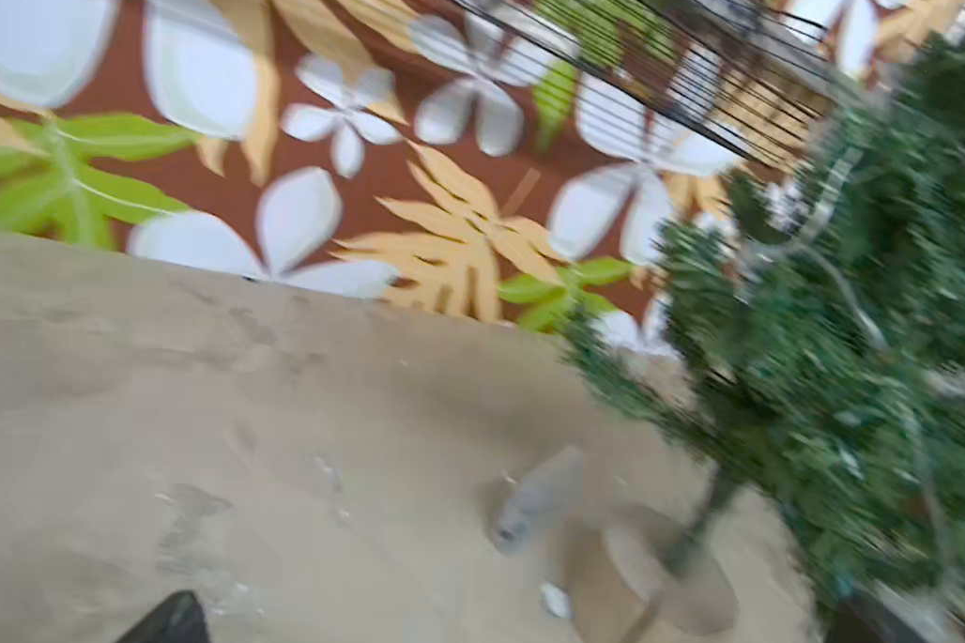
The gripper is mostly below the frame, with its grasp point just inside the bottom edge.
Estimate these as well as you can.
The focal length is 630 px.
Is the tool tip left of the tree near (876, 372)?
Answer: yes
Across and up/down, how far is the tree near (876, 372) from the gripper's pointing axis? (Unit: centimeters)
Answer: 16.0 centimeters to the right; 7.7 centimeters down
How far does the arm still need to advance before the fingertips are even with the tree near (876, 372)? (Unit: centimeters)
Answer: 17.2 centimeters
